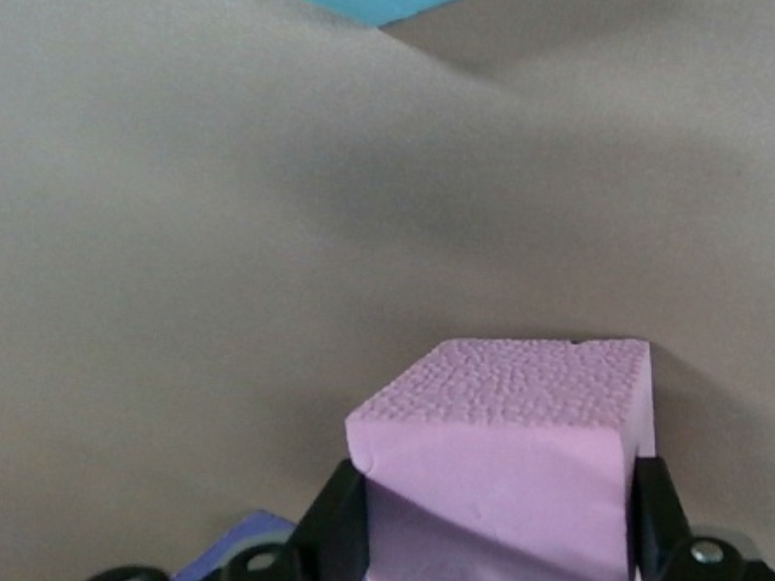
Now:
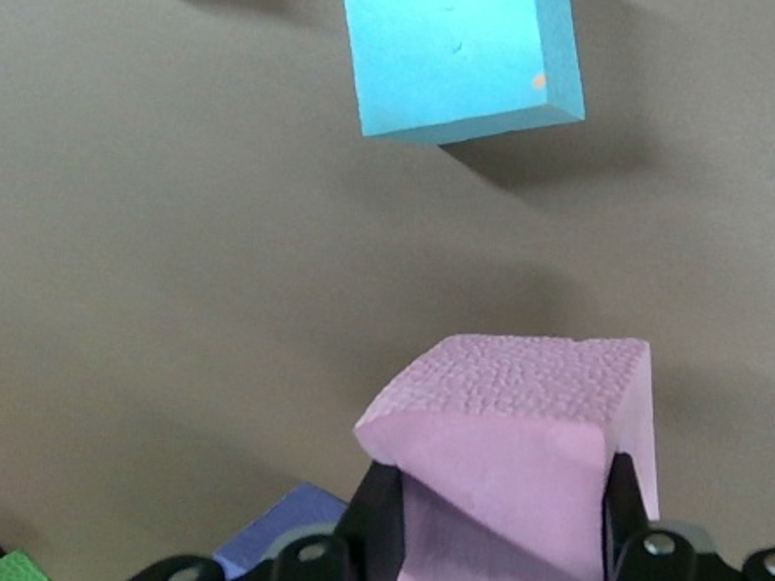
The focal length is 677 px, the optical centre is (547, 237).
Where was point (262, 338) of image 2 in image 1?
[179, 325]
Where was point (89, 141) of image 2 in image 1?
out of view
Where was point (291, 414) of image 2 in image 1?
[228, 424]
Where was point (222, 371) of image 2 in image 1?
[134, 376]
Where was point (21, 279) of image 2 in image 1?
out of view
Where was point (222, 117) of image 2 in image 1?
[95, 36]
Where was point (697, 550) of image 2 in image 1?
on the gripper
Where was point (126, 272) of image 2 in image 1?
[1, 261]
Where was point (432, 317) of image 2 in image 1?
[397, 268]
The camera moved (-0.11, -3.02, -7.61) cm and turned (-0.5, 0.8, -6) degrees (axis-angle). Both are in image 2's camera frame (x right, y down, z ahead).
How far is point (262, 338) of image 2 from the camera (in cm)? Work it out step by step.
Match in image 1: (179, 325)
Lens distortion: small
Without the rotation = (179, 325) rotated by (0.5, -0.8, 6) degrees = (160, 280)
Parallax in x = 160 - 262 = -102 px
Pixels from centre = 160 - 547 = -387 px
Depth = (focal length * move right - pixels from centre * move ahead) / parallax = (677 * (-0.11) - (-387) * (-7.61)) / (-102) = (-74.47 - 2945.07) / (-102) = -3019.54 / (-102) = 29.6 cm
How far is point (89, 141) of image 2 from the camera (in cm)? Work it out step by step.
Match in image 1: out of view, so can't triangulate
Depth ~ 30.6 cm
